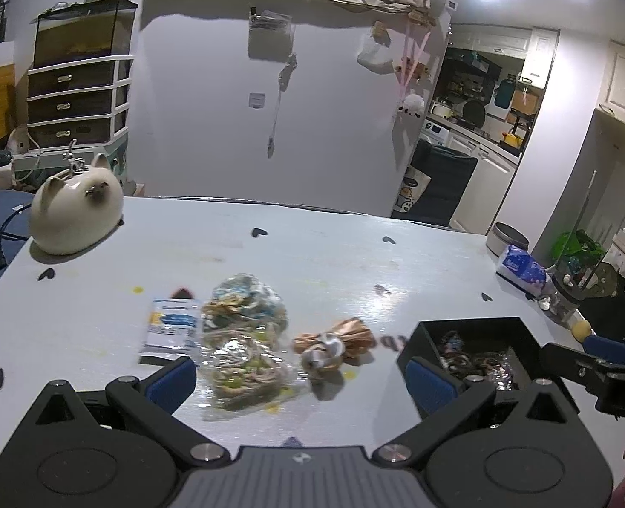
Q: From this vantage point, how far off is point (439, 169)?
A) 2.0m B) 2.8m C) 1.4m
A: C) 1.4m
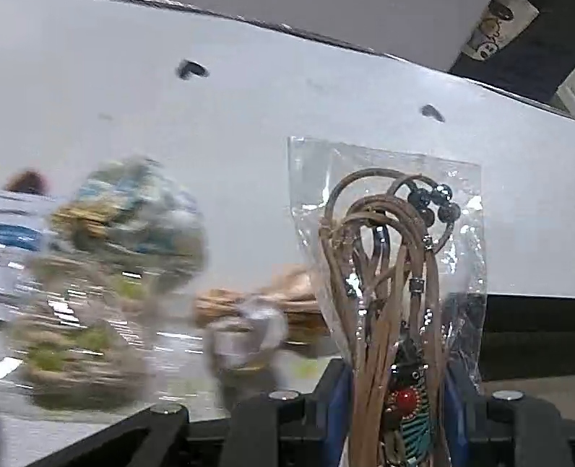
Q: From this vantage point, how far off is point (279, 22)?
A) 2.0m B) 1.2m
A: B) 1.2m
